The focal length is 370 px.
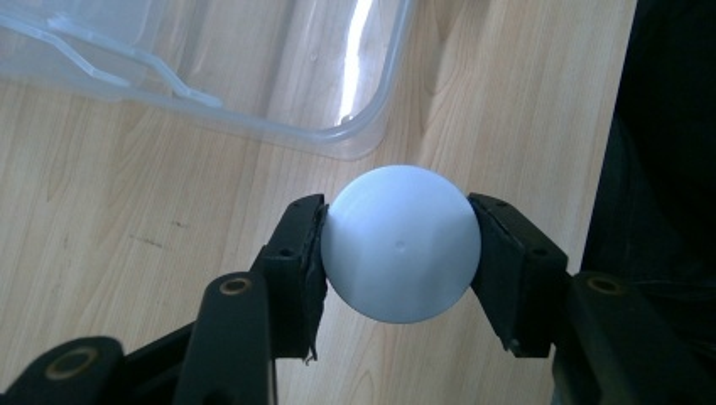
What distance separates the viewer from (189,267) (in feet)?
0.932

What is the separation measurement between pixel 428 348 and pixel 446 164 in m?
0.133

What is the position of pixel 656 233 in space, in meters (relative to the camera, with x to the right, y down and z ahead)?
(0.278, 0.029, 0.340)

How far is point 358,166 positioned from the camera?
273 millimetres

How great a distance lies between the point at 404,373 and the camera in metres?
0.262

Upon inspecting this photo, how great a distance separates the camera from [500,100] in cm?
26.4

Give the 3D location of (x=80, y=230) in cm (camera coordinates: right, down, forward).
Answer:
(-22.7, 2.2, 29.6)

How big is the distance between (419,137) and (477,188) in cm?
5.5

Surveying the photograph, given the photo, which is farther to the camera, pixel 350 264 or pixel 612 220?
pixel 612 220

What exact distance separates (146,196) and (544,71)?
0.317 m

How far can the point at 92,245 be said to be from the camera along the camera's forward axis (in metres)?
0.294

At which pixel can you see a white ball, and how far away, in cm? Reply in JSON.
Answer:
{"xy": [401, 243], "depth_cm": 8.2}

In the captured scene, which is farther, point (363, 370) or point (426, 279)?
point (363, 370)

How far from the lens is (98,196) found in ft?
0.970

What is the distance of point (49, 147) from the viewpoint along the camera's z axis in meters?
0.303

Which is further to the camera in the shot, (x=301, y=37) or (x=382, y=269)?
(x=301, y=37)

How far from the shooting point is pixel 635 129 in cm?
32.6

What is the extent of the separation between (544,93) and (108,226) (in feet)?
1.147
